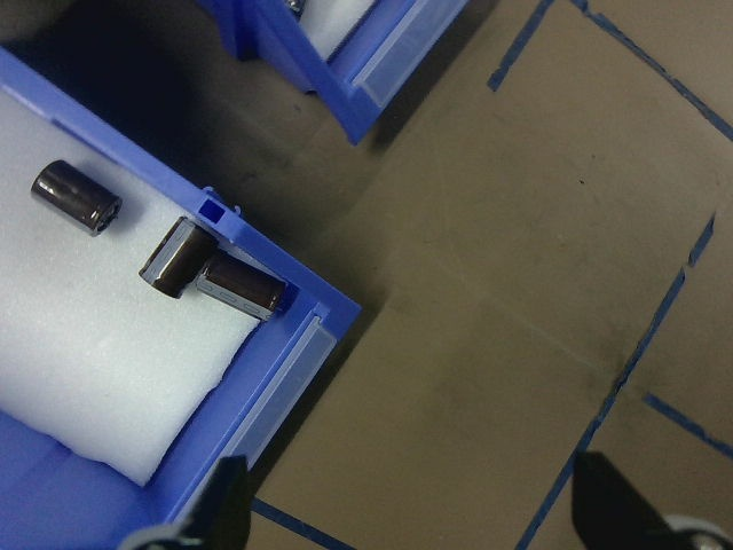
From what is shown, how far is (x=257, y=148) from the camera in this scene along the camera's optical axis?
15.36 inches

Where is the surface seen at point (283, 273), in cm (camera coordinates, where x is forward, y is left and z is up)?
(29.6, 4.9, 0.0)

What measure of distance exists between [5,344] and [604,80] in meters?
0.486

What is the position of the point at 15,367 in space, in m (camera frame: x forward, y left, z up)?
(0.334, 0.225, -0.059)

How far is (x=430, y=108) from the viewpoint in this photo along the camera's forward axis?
0.415m

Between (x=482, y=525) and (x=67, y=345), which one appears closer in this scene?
(x=67, y=345)

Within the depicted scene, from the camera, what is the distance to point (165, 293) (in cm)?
33.0

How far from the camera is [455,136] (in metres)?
0.420

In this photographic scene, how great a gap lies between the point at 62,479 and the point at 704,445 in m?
0.517

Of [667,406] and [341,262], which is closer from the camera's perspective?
[341,262]

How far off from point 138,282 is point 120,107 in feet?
0.415

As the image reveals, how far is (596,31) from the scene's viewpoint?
43.9 centimetres

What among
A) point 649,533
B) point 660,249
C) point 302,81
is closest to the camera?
point 649,533

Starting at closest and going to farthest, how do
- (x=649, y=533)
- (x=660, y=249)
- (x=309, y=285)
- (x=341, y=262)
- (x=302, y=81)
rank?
(x=649, y=533)
(x=309, y=285)
(x=302, y=81)
(x=341, y=262)
(x=660, y=249)

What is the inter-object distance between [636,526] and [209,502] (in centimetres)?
9.2

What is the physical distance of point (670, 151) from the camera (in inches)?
18.08

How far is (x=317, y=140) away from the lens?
0.399m

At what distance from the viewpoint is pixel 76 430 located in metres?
0.343

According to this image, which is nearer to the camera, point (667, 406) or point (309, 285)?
point (309, 285)

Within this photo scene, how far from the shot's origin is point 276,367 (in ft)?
1.099

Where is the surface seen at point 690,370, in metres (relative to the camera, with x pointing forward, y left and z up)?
(0.474, -0.286, -0.087)

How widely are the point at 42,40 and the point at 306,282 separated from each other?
0.823 ft

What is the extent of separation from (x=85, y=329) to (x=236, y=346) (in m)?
0.096
